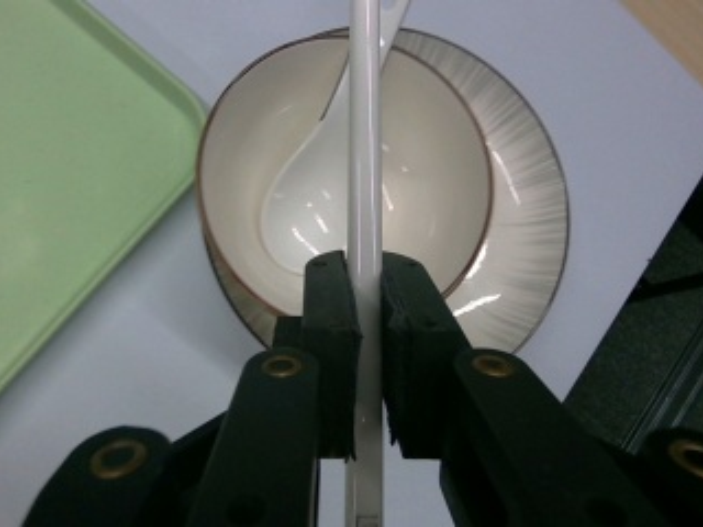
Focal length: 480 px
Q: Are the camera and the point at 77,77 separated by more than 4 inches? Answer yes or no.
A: Yes
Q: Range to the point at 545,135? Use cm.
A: It's roughly 25.2 centimetres from the lens.
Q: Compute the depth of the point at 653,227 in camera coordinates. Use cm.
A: I'd say 30.1 centimetres.
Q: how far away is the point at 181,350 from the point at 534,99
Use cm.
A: Looks like 24.5 centimetres.
